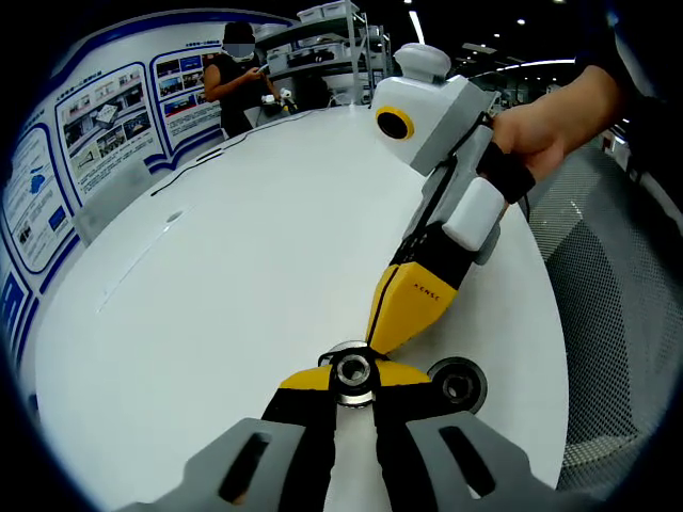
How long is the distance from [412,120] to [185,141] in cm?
245.7

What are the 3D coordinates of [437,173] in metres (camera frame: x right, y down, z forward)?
(0.064, -0.063, 0.145)

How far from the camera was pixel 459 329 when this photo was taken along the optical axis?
150mm

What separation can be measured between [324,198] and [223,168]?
429mm

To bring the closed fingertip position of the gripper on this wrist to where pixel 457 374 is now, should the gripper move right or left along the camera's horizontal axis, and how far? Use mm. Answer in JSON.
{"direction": "right", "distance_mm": 60}

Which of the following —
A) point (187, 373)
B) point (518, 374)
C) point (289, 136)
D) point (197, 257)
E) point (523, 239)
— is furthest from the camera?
point (289, 136)

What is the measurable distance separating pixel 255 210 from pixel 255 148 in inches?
18.41

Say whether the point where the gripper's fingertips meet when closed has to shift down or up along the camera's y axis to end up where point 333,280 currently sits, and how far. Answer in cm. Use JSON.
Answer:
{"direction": "up", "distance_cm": 4.2}

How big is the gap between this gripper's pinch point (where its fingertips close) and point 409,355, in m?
0.05

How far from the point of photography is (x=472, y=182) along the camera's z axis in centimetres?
8.6

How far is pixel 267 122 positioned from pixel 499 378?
1.67m

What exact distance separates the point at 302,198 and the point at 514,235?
0.954 feet

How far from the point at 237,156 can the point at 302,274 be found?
62.0 cm

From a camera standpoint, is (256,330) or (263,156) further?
(263,156)

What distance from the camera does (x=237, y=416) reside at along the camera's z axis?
114 mm

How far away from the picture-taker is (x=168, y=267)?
23.7 cm

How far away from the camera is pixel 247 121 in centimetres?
115.0

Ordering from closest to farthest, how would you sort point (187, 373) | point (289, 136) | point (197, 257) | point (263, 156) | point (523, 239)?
point (187, 373) < point (523, 239) < point (197, 257) < point (263, 156) < point (289, 136)

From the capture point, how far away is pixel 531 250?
199 mm

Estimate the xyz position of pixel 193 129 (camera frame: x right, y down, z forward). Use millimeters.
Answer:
(-1564, -1333, 1589)

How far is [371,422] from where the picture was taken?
11.1cm

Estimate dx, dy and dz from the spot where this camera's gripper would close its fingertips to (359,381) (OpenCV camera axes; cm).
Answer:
(0.3, 1.0, 0.1)

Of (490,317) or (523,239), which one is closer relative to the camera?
(490,317)

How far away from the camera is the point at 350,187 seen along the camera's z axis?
0.33 metres

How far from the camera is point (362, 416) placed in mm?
114

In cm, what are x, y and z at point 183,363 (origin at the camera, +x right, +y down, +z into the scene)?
(-14.3, 8.8, 14.1)

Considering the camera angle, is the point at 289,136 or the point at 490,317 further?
the point at 289,136
